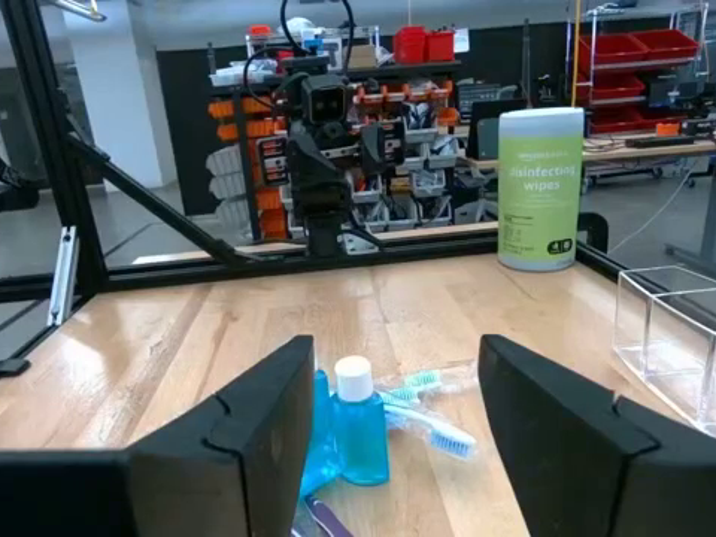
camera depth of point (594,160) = 2.3 m.
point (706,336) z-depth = 0.5 m.
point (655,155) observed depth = 2.3 m.
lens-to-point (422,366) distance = 0.5 m.
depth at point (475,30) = 4.8 m.
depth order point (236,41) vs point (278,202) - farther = Point (236,41).
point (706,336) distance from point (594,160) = 2.0 m.
